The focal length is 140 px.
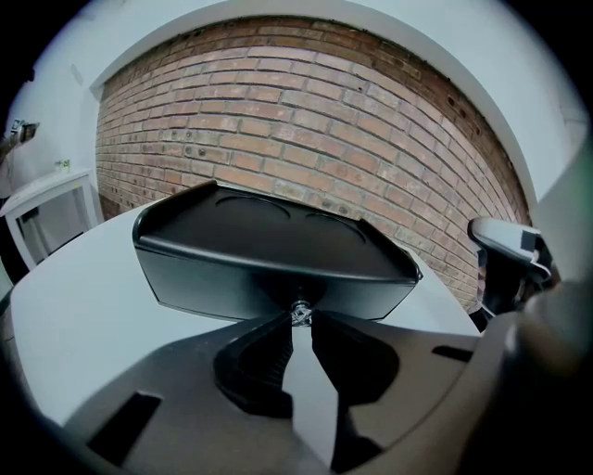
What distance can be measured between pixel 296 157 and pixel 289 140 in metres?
0.057

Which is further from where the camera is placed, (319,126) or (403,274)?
(319,126)

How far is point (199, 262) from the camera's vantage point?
0.089 metres

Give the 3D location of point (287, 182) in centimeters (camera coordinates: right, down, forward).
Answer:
(-4.0, -19.0, 44.4)

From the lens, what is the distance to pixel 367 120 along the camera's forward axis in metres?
0.328

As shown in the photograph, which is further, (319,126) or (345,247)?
(319,126)

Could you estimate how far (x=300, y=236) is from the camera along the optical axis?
13.3cm

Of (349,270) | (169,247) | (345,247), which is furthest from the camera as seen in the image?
(345,247)

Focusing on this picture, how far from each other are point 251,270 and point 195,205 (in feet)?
0.324

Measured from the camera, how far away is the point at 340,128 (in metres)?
0.352

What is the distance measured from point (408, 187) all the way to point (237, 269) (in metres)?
0.563

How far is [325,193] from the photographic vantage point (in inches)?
17.68

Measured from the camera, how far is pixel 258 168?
0.430m

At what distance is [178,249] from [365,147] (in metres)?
0.505

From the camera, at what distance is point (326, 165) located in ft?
1.341

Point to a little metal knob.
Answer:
[298, 313]

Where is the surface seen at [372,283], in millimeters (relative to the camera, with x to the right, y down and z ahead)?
(65, 40, 115)

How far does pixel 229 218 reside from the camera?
12.5cm
